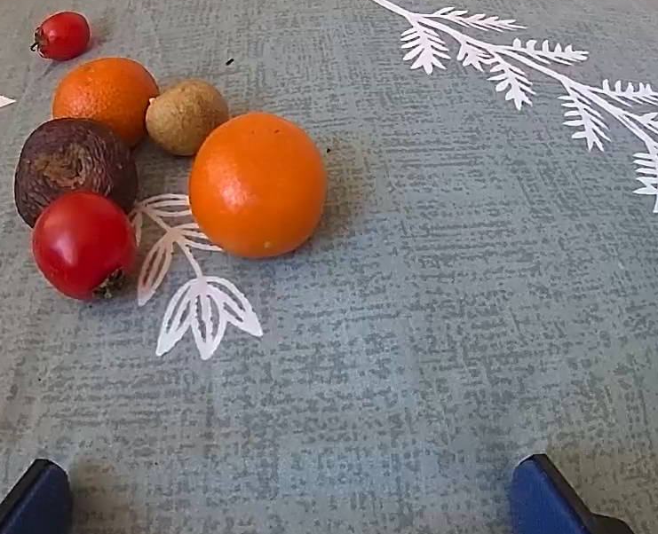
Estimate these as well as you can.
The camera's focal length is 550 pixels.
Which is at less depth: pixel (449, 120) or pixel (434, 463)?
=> pixel (434, 463)
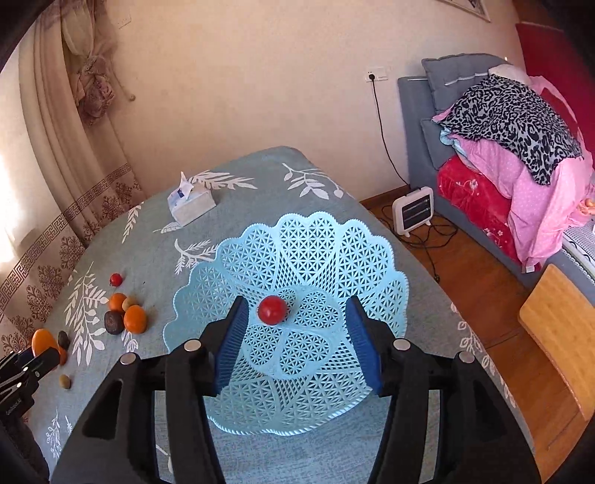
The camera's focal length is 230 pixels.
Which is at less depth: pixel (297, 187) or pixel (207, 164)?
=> pixel (297, 187)
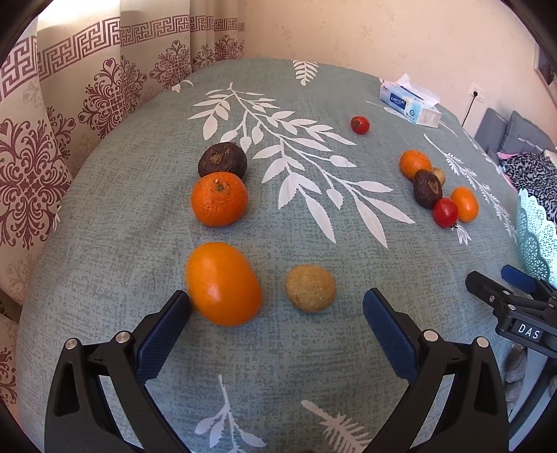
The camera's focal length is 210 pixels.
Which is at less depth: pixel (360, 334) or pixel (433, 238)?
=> pixel (360, 334)
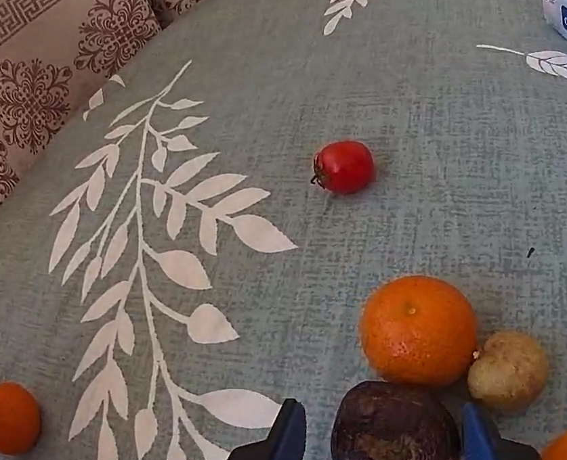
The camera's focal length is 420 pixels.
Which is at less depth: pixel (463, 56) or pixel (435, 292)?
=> pixel (435, 292)
